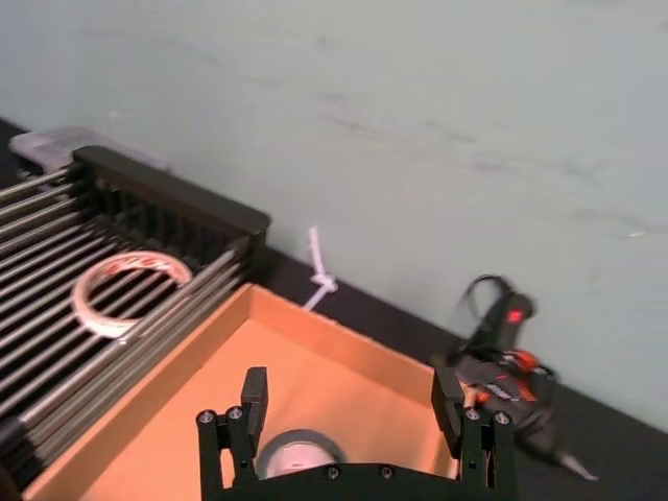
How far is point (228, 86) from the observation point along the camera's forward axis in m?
0.395

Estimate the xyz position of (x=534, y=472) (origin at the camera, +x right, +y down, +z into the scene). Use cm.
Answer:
(14.6, 15.8, 29.9)

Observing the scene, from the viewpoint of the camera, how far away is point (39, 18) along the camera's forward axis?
0.478m

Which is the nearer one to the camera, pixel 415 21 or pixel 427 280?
pixel 415 21

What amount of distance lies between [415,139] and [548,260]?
0.483 feet

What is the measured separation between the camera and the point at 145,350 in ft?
0.850

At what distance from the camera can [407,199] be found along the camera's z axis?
0.365 meters

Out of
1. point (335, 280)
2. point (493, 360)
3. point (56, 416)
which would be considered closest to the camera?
point (56, 416)

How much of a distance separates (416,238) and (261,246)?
0.465 ft

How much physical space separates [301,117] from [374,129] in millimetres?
72

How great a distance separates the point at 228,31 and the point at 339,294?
0.874 feet

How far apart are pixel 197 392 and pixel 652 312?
35.5cm

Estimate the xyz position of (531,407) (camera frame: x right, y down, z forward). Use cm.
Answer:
(14.6, 11.3, 30.5)

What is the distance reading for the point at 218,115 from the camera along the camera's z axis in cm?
41.8

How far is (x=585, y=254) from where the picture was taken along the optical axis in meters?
0.320

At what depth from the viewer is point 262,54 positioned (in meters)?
0.363

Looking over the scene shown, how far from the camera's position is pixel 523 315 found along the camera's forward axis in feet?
1.101

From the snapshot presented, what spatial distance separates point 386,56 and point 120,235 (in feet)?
0.994

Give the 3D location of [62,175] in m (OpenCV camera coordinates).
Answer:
(-0.251, -0.074, 0.373)

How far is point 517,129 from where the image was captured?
0.983ft

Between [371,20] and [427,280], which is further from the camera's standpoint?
[427,280]

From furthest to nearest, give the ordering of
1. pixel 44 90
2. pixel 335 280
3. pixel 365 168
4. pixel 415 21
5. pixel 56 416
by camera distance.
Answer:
1. pixel 44 90
2. pixel 335 280
3. pixel 365 168
4. pixel 415 21
5. pixel 56 416

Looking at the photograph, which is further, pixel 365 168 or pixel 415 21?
pixel 365 168
